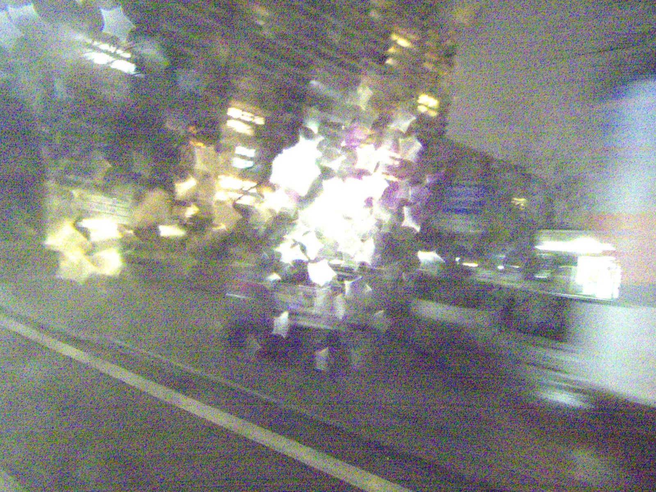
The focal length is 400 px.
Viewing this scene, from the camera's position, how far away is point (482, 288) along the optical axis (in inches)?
457

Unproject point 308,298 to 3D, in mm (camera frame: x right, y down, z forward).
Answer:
(-275, 716, 5665)

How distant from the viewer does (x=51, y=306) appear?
6.99m

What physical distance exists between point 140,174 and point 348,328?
24.7 metres

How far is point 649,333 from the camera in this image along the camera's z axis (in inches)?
181

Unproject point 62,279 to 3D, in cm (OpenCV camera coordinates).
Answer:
(-691, 82, 1020)

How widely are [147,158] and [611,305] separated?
83.9 feet

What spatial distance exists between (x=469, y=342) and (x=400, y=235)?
4.90 m

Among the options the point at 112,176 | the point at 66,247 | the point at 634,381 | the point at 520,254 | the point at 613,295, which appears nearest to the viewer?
the point at 634,381

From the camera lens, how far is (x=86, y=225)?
21181 mm

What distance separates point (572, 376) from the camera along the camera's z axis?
6844 millimetres

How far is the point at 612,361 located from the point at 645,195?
1858 mm

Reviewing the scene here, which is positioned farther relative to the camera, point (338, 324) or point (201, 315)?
point (201, 315)

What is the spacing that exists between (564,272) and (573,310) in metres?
10.7

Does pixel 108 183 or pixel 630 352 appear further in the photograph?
pixel 108 183

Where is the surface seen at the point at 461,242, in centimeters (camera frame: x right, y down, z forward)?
(254, -7, 783)

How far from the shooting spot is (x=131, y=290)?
986cm

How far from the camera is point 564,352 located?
9.07 m

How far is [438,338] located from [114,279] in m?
9.01

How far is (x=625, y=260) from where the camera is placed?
4.87m

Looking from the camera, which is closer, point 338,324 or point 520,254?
point 338,324

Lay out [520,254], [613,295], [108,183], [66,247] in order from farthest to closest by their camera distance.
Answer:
[108,183] > [66,247] > [520,254] > [613,295]

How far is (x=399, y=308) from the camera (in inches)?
466
